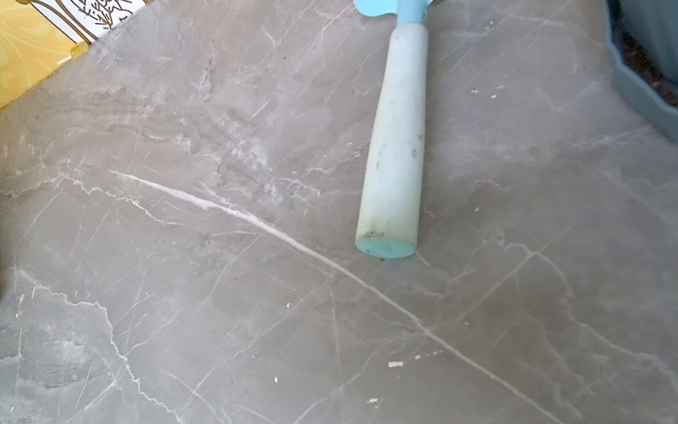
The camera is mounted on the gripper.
The point at <282, 271> closer than the point at <636, 165>? Yes or no? -> no
In this photo, does the point at <670, 339> lie less than 12 inches from the point the shot was taken from? Yes or no? -> yes
Is it the point at <370, 259> or the point at <470, 16> that's closer to the camera? Use a full sentence. -> Of the point at <370, 259> and the point at <470, 16>, the lower depth value goes to the point at <370, 259>.
How far does the point at <636, 165> sit from the point at <370, 259>, in inches? No need to be exact. Use a full sentence. -> Measured point to point, the point at <370, 259> and the point at <636, 165> are 4 inches apart.
please estimate depth for the point at <605, 255>
In inches, please. No need to be exact. Tell me briefly. -> The point at <605, 255> is at a depth of 7 inches.
Estimate how far from the lens the point at <592, 120> is. In inches, please. No need to be exact. Use a full sentence. -> Looking through the camera, the point at <592, 120> is about 8 inches away.
How much distance lies between the point at <470, 16> and the point at <282, 271>, point to point, in inches? No need to be exact. Use a full sentence. -> The direct distance between the point at <470, 16> and the point at <282, 271> works out to 6 inches.
Distance of the point at <592, 120> relative to the point at <605, 255>, in inches? No need to be exact. Use a full sentence. -> The real-world distance between the point at <605, 255> and the point at <592, 120> is approximately 2 inches.
